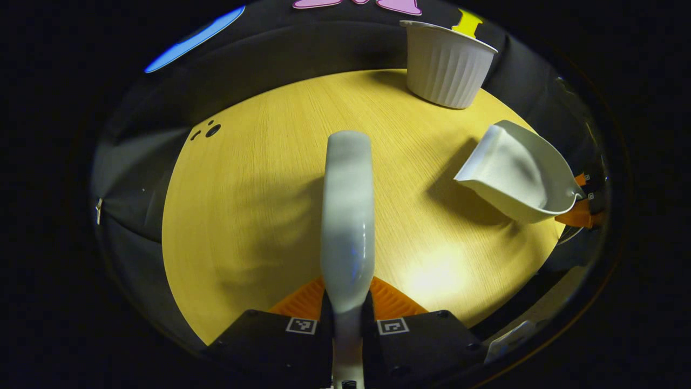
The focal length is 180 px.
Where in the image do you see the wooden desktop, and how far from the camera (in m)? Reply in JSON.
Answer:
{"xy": [259, 188], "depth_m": 0.232}

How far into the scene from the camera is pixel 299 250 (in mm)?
192

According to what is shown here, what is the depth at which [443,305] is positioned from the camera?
147 mm

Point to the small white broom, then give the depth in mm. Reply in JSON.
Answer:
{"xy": [348, 215], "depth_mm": 106}

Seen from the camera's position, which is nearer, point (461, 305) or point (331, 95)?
point (461, 305)

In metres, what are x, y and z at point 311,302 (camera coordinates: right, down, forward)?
(-0.022, 0.076, 0.092)

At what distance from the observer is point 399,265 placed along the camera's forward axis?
0.177 meters

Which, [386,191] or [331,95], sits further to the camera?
[331,95]

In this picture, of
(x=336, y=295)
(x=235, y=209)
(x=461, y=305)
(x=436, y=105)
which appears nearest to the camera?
(x=336, y=295)

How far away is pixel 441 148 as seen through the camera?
0.237 metres

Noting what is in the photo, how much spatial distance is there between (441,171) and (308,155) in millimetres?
199

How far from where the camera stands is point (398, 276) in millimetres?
171

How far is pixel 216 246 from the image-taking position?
0.199 metres

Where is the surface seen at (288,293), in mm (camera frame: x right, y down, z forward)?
(-69, 128, 170)

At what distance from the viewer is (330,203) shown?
111 mm

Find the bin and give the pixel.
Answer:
(445, 68)

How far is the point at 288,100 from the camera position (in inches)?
12.69

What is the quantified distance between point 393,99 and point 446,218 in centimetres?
28.7

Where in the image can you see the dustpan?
[518, 173]

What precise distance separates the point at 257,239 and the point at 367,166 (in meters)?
0.176

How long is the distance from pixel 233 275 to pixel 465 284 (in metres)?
0.308
